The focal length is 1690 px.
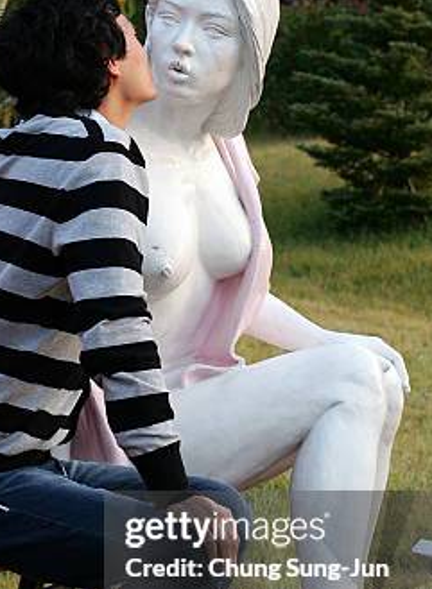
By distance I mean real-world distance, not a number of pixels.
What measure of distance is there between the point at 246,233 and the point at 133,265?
959mm

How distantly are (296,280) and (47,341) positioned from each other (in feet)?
34.7

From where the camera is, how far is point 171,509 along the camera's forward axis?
278cm

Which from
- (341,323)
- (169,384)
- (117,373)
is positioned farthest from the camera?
(341,323)

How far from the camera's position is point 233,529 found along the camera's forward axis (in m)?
2.80

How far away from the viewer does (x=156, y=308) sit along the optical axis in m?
3.62

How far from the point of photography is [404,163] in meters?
14.9

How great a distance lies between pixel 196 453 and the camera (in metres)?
3.48

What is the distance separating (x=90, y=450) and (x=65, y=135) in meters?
0.97

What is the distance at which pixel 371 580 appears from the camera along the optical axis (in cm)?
518

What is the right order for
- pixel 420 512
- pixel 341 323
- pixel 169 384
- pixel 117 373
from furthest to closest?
1. pixel 341 323
2. pixel 420 512
3. pixel 169 384
4. pixel 117 373

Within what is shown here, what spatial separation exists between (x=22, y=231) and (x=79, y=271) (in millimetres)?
140

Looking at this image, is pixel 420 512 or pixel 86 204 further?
pixel 420 512

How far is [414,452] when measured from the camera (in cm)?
779

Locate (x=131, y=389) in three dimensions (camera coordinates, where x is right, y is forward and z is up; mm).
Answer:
(-135, 2704, -152)

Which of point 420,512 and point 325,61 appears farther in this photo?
point 325,61

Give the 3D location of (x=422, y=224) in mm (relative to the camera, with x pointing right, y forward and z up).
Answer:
(1814, 15037, 614)

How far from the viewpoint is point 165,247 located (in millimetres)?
3531

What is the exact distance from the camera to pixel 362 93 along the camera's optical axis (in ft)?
49.7

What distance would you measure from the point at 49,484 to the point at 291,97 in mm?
19385

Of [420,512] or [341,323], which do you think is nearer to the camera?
[420,512]

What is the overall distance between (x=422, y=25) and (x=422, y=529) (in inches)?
398

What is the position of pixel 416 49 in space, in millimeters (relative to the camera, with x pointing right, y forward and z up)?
(1809, 15460, 2213)
